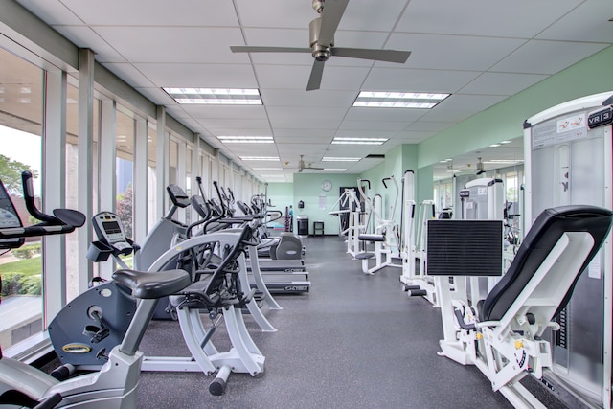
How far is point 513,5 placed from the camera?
6.77ft

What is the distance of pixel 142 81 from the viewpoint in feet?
11.2

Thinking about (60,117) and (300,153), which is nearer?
(60,117)

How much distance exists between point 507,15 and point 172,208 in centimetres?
323

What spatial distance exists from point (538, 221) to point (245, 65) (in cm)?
278

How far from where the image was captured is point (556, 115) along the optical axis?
6.56ft

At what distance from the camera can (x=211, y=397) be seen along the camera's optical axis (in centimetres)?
192

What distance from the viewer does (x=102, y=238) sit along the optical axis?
2002 mm

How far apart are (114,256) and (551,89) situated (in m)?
4.54

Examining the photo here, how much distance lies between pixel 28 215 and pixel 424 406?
11.8 feet

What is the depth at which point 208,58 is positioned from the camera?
2846mm

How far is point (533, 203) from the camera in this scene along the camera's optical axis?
2.22 meters

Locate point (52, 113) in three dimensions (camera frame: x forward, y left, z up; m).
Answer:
(2.59, 2.28, 0.82)

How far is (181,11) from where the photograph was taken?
7.06 ft

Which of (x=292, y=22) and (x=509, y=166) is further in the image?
(x=509, y=166)

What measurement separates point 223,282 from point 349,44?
93.1 inches

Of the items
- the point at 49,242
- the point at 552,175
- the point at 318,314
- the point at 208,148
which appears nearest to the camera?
the point at 552,175

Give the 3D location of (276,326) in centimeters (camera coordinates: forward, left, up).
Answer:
(308, 32, -130)

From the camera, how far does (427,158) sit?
6137 mm

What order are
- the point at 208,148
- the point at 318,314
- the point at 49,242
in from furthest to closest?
1. the point at 208,148
2. the point at 318,314
3. the point at 49,242

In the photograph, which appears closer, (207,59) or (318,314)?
(207,59)

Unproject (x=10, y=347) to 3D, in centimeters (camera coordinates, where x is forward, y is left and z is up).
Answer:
(235, 241, -116)

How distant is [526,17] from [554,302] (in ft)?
6.81
